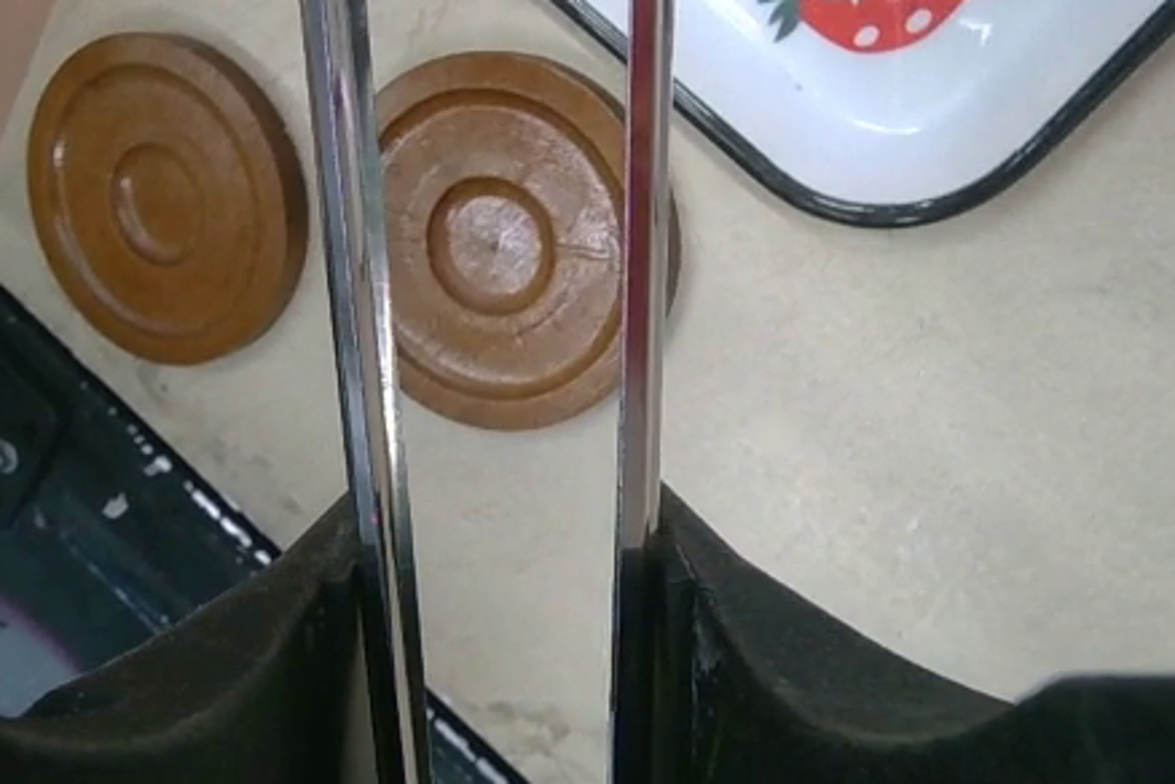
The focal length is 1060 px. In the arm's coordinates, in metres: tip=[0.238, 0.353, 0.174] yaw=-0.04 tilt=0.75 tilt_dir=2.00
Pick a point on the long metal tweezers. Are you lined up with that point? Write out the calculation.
Long metal tweezers: at (639, 575)
Where the gripper would land if lowered vertically: (740, 310)
Offset right in the image: about 0.028 m (measured parallel to the ground, though from here the point appears left of the landing spot)
Offset up in the image: about 0.004 m
Image right, in the arm's axes = (cos(yaw), sin(yaw)) = (cos(-0.04), sin(-0.04)) = (0.999, -0.040)
Image up, in the arm's axes = (-sin(yaw), cos(yaw)) = (0.040, 0.999)
Move = offset right * image right + offset up * image up = 0.028 * (0.999, -0.040) + 0.004 * (0.040, 0.999) = (0.028, 0.003) m
New position = tip + move = (0.238, 0.353) + (0.028, 0.003) = (0.266, 0.356) m
Distance to move = sqrt(0.028^2 + 0.003^2) = 0.028 m
Lined up (within 0.02 m)? 0.028 >= 0.02, so no
